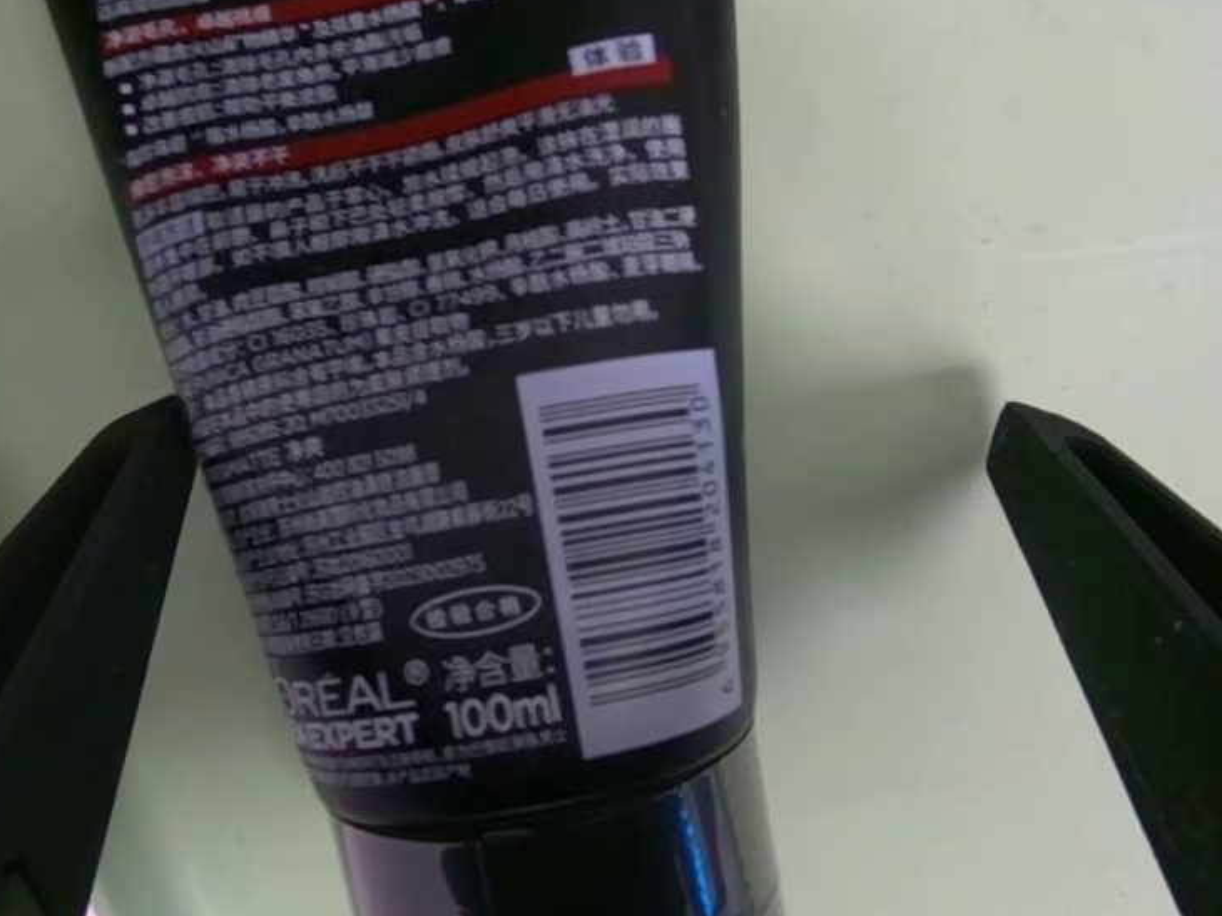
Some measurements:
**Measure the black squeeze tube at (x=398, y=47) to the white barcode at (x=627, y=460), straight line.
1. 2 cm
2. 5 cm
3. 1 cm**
2

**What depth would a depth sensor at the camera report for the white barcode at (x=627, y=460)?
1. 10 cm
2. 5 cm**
1

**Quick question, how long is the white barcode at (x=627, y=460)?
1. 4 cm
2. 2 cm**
1

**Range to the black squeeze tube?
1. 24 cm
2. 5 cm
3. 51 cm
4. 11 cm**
4

